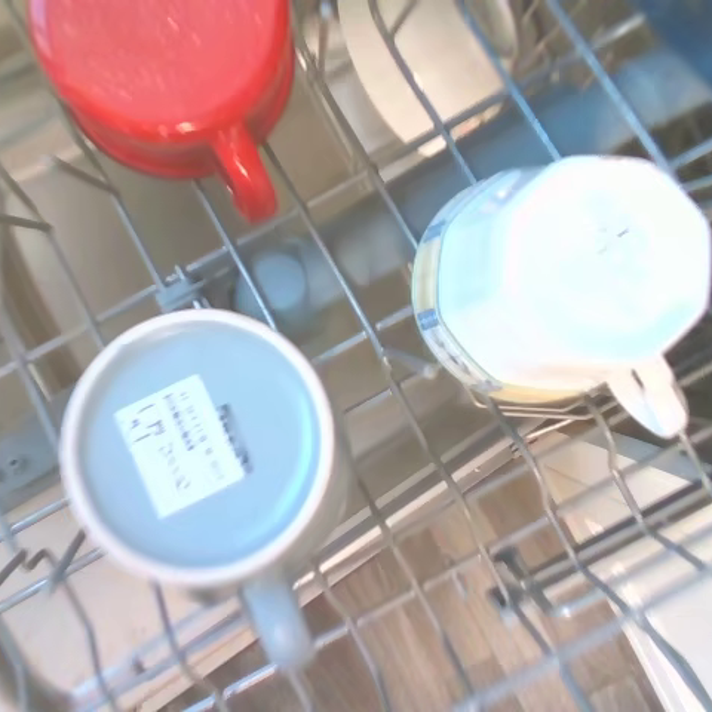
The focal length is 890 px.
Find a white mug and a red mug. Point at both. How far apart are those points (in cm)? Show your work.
White mug: at (562, 281), depth ≈ 25.8 cm
Red mug: at (163, 67), depth ≈ 27.9 cm
Offset across the image ≈ 13.7 cm
Depth offset = 27.9 - 25.8 = 2.1 cm
Straight-line distance = √(offset across the image² + depth offset²) = √(13.7² + 2.1²) = 13.9 cm
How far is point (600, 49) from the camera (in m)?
0.371
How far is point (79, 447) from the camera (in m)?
0.245
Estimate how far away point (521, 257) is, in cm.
26.0
